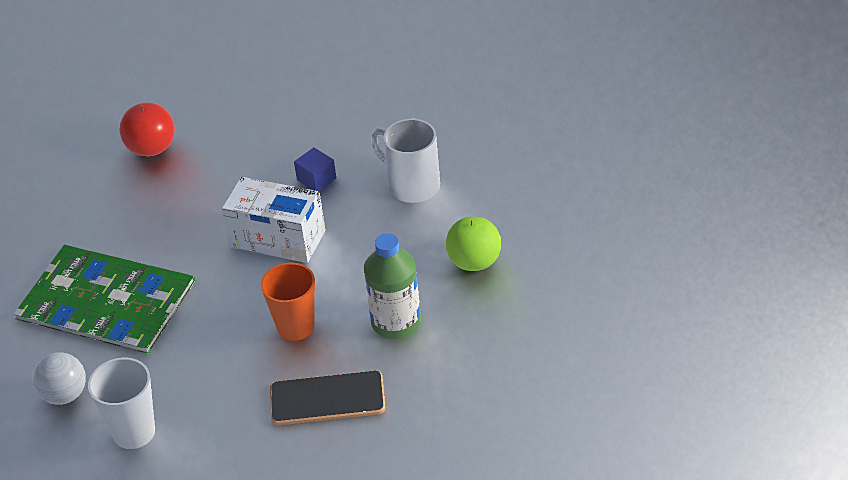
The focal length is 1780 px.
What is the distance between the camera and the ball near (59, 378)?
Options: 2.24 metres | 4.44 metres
2.24 metres
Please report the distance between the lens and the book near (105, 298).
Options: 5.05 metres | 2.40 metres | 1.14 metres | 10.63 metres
2.40 metres
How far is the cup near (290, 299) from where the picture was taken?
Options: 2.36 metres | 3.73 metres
2.36 metres
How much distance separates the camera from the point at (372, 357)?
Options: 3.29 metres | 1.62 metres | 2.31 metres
2.31 metres
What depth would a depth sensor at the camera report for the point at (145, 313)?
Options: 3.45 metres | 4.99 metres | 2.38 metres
2.38 metres
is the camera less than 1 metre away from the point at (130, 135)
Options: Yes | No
No
